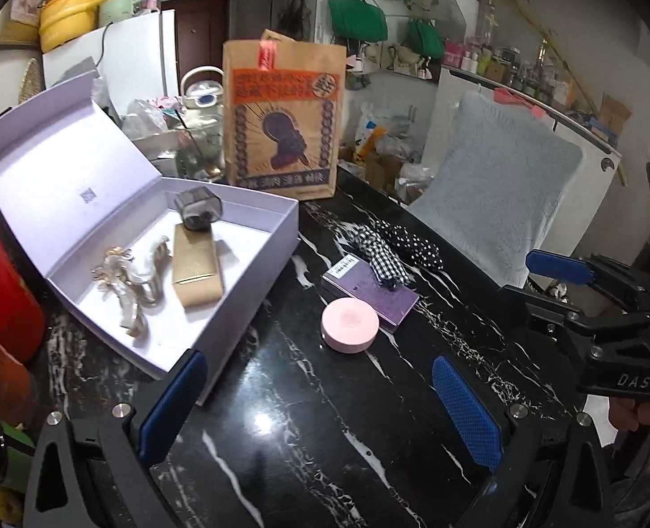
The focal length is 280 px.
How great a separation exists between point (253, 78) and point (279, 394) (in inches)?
13.03

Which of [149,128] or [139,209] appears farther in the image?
[149,128]

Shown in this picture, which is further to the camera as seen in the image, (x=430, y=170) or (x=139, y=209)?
(x=430, y=170)

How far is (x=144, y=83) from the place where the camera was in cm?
65.2

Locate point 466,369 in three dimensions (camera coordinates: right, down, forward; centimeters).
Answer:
(5.4, 4.0, 8.9)

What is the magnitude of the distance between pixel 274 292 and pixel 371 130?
6.555 feet

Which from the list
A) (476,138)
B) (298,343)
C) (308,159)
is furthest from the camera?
(476,138)

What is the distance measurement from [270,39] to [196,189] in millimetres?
222

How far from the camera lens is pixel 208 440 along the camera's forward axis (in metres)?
0.164

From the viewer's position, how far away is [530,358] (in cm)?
23.2

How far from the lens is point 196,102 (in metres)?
0.408

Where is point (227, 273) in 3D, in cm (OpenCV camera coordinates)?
(-10.7, 1.0, 28.6)

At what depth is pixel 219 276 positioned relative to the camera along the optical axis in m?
0.242

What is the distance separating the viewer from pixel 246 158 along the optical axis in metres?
0.327

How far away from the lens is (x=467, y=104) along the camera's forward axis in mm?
668

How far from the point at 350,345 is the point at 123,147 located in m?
0.404

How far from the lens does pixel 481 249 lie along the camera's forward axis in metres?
0.731

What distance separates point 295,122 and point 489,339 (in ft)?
1.135

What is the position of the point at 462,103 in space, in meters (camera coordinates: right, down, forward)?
(0.436, -0.509, 0.680)

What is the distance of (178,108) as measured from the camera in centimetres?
64.8

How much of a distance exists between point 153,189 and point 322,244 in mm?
255

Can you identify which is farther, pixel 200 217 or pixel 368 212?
pixel 368 212

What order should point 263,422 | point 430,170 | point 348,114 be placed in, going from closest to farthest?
point 263,422 → point 430,170 → point 348,114
